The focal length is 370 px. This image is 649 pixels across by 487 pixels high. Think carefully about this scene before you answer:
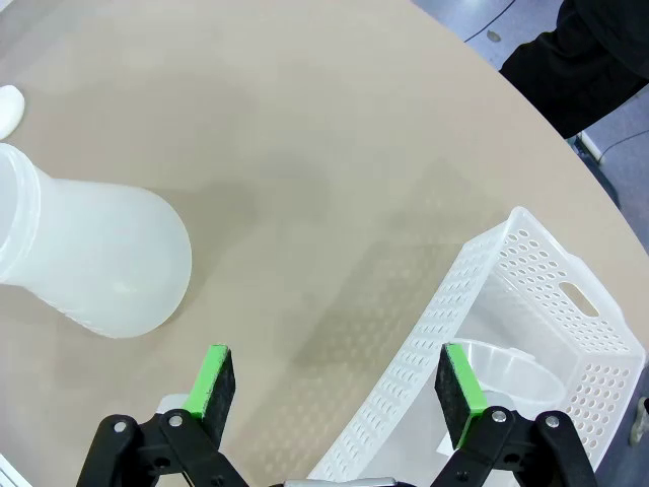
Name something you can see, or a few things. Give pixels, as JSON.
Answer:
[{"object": "clear dish", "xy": [511, 371]}]

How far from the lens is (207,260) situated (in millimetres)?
250

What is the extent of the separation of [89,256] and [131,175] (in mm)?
138

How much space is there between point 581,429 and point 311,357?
0.259m

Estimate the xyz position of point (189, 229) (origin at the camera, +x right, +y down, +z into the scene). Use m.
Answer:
(-0.101, -0.014, 0.251)

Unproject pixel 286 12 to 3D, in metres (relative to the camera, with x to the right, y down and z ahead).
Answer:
(-0.039, -0.219, 0.288)

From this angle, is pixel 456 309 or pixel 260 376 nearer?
pixel 456 309

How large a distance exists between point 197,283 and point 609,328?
13.21 inches

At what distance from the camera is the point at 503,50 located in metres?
1.462

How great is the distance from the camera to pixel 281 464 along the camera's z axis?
0.788ft

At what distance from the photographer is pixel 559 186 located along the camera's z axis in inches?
12.76

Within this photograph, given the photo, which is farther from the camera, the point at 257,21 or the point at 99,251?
the point at 257,21

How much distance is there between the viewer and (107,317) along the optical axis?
0.175 meters

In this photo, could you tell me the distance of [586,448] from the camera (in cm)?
23.1

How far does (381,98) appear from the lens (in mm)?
293

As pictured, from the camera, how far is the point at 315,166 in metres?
0.273

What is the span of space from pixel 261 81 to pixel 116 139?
0.127m

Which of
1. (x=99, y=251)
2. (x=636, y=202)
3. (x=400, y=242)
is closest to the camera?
(x=99, y=251)
